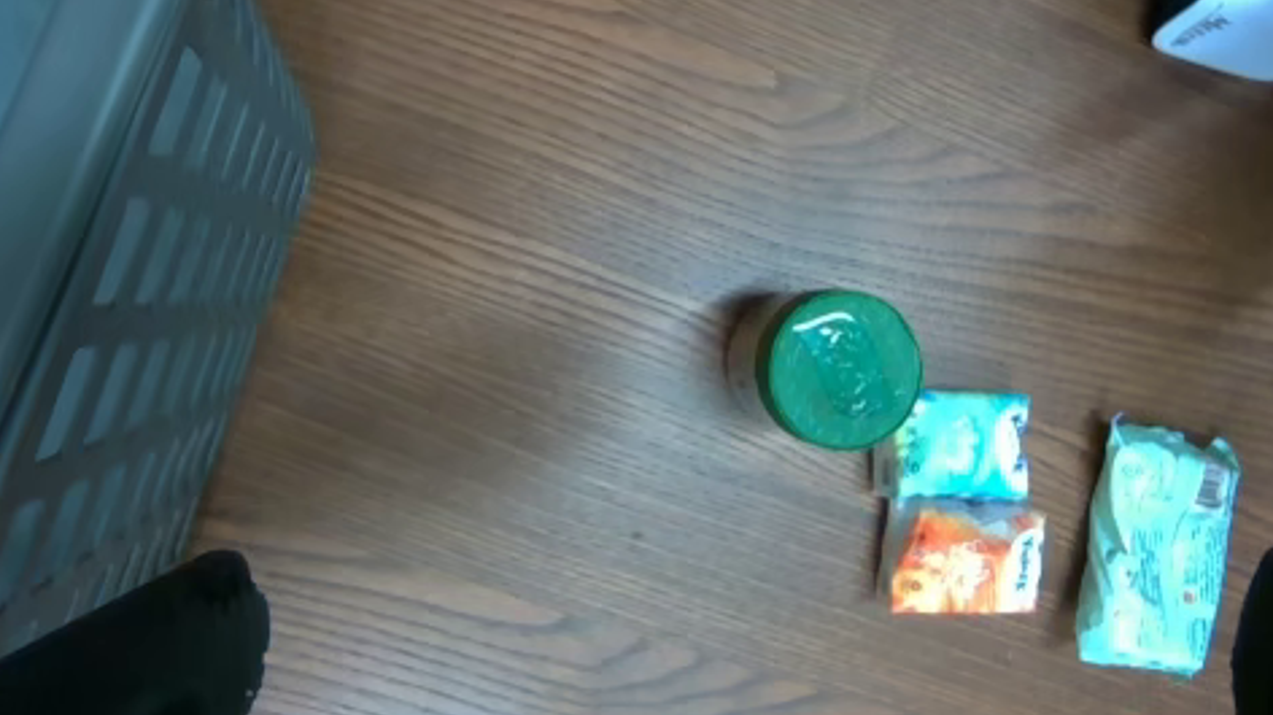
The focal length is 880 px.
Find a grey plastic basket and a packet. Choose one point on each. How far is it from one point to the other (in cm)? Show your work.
Grey plastic basket: pixel (74, 152), depth ~ 13.4 cm
Packet: pixel (1169, 478), depth ~ 44.5 cm
Difference in the image plane ~ 35.9 cm
Depth difference = 44.5 - 13.4 = 31.1 cm
Distance = sqrt(difference in the image plane**2 + depth difference**2) = sqrt(35.9**2 + 31.1**2) = 47.5 cm
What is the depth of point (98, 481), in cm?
22.9
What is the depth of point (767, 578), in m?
0.434
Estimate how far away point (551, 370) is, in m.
0.420
